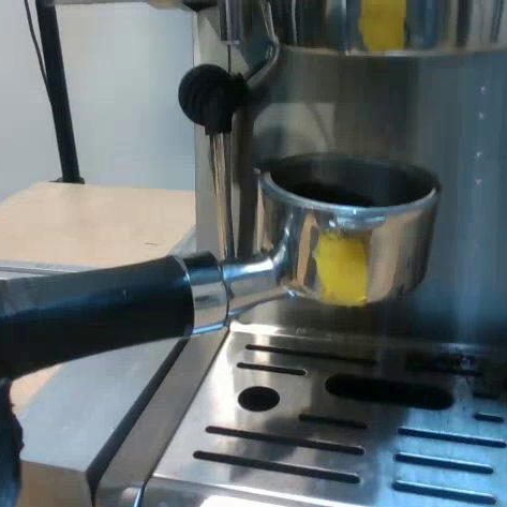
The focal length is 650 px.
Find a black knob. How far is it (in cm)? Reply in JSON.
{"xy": [209, 94], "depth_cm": 29.2}
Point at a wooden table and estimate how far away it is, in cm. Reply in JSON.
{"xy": [80, 220], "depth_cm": 67.5}
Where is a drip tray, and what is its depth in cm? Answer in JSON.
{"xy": [338, 428], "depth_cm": 27.8}
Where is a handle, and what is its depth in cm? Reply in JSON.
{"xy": [70, 311], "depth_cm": 18.4}
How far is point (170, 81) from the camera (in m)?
1.075
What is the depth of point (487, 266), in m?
0.310
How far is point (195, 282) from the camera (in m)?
0.207
